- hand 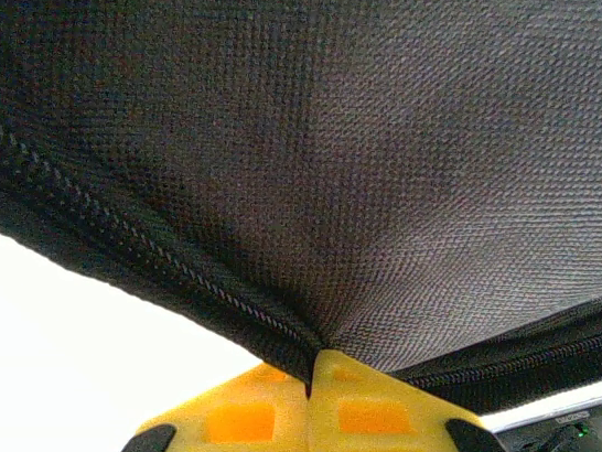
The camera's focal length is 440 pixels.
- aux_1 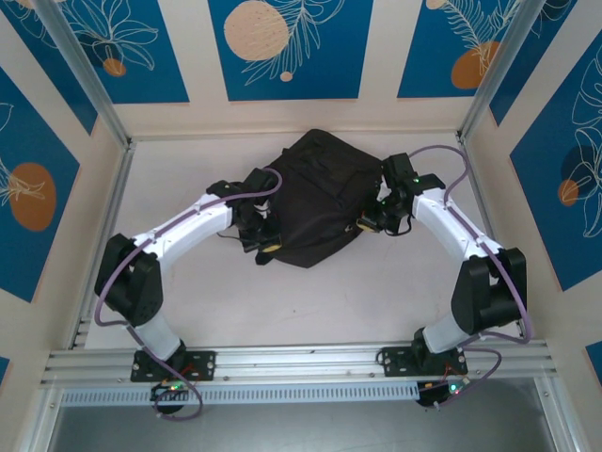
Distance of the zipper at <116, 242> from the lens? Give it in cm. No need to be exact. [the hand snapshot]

The depth is 7 centimeters.

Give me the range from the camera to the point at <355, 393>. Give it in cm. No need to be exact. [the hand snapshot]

Approximately 7 centimeters.

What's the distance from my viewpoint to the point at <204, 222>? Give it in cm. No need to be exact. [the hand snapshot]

It's roughly 8 centimeters from the lens.

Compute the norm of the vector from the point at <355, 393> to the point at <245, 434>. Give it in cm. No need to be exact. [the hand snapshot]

~2 centimeters

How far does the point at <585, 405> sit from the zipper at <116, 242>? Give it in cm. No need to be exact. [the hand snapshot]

It's about 51 centimeters.

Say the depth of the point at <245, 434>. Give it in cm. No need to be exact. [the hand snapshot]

Approximately 7 centimeters.

